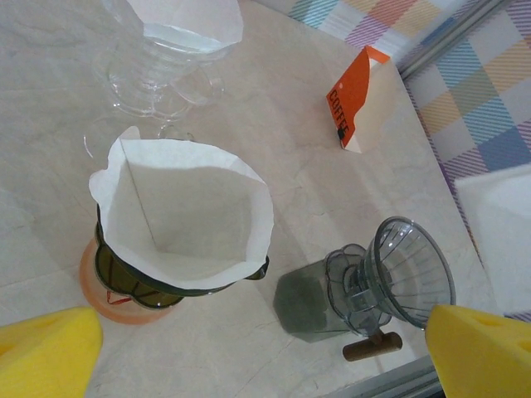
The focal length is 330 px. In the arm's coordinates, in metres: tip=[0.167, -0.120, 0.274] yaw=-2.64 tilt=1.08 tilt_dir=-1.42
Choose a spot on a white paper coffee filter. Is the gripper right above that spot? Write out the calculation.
White paper coffee filter: pixel (187, 211)
Spot straight below the gripper: (104, 365)
Error right in the picture ≈ 0.015 m
Error up in the picture ≈ 0.096 m
Picture right, in the arm's axes = (cos(yaw), sin(yaw)) = (cos(-2.64), sin(-2.64)) = (-0.877, -0.481)
Picture up, in the arm's axes = (-sin(yaw), cos(yaw)) = (0.481, -0.877)
Move = error right × picture right + error up × picture up = 0.015 × (-0.877, -0.481) + 0.096 × (0.481, -0.877) = (0.033, -0.091) m
Goal = tip + move = (0.167, -0.120) + (0.033, -0.091) = (0.200, -0.211) m
Length of the move = √(0.033² + (-0.091)²) = 0.097 m
Lined up (within 0.02 m)? 0.097 ≥ 0.02, so no
